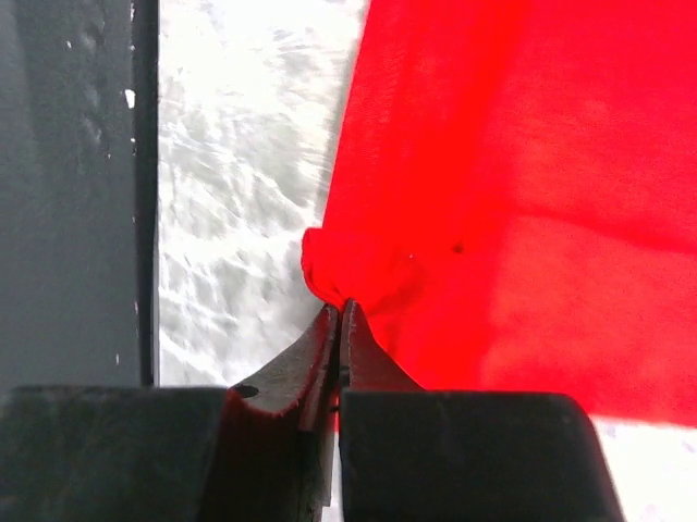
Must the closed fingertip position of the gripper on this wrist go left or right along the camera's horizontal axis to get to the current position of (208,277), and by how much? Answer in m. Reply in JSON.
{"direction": "left", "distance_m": 0.053}

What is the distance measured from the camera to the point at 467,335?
0.17 m

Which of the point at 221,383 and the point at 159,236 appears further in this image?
the point at 221,383

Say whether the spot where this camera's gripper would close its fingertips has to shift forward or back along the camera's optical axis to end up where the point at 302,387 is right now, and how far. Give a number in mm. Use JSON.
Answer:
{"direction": "back", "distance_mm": 72}

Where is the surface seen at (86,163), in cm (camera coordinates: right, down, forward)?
(-9.4, -3.3, 14.8)

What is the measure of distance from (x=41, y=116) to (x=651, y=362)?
249 millimetres

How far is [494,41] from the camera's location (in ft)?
0.45

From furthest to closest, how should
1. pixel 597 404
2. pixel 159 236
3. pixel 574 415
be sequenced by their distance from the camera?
pixel 597 404 → pixel 159 236 → pixel 574 415

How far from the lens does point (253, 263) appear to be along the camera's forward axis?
0.546ft

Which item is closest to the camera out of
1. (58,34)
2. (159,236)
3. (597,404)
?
(58,34)

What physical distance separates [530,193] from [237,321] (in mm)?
124

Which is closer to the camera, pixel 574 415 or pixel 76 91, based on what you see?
pixel 574 415

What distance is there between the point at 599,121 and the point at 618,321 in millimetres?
80

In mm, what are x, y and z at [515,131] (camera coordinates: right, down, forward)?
(55, -44, 148)

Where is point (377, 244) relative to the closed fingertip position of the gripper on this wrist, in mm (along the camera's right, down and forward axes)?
(13, -24, 7)

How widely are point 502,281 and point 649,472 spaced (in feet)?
0.51

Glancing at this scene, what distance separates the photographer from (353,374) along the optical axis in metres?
0.09

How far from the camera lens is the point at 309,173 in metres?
0.15

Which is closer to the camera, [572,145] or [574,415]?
[574,415]

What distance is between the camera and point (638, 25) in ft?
0.44

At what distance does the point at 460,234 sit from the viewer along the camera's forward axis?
6.26 inches

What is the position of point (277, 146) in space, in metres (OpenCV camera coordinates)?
(-0.028, -0.040, 0.150)

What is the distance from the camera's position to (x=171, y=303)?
0.17 m

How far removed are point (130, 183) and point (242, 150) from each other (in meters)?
0.04

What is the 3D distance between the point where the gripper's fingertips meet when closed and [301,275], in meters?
0.03

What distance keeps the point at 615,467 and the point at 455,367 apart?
12.4 centimetres

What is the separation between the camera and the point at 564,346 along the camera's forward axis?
0.570ft
